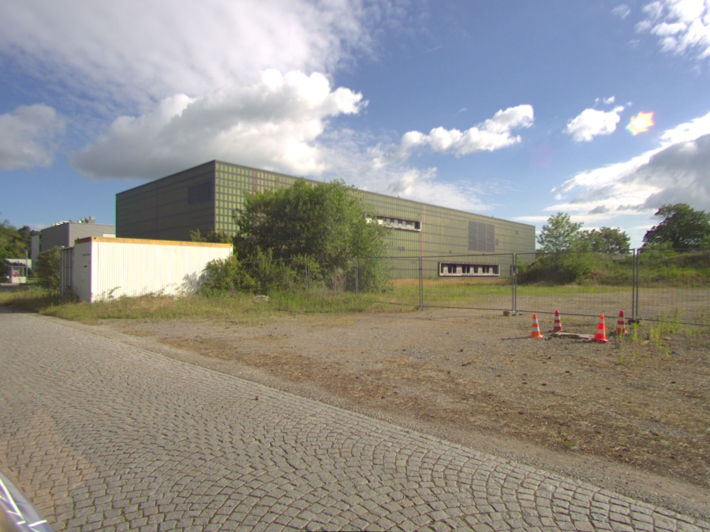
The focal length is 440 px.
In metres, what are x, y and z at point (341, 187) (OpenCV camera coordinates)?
(-0.76, -4.19, 24.15)

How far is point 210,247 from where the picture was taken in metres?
20.4

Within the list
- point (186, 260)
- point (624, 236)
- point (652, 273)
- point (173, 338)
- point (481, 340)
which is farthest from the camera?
point (624, 236)

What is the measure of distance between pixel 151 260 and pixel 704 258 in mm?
62743

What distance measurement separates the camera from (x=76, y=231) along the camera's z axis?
217 ft

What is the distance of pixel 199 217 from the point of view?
124 ft

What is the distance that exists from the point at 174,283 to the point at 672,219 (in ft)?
270

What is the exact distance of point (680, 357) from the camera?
7178 millimetres

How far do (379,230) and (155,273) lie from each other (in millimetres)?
12363

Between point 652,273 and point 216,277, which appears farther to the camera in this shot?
point 652,273

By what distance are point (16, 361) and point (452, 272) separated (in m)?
59.1

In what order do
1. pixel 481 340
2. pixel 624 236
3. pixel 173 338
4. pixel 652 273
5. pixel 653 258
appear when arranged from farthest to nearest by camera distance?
pixel 624 236
pixel 653 258
pixel 652 273
pixel 173 338
pixel 481 340

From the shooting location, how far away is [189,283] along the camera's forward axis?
19688 mm

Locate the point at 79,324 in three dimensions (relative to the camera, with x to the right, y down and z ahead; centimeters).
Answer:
(-775, 160, 1242)

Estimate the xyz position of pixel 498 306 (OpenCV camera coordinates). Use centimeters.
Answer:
(567, 154, 1746)

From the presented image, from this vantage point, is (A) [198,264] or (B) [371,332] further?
(A) [198,264]

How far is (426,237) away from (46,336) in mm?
51066

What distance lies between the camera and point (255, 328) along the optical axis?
11.4 meters

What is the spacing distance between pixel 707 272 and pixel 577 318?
161 ft

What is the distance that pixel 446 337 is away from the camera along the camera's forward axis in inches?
380

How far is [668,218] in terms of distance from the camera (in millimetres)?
77716

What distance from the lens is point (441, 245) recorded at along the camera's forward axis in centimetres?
6070

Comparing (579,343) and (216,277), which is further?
(216,277)
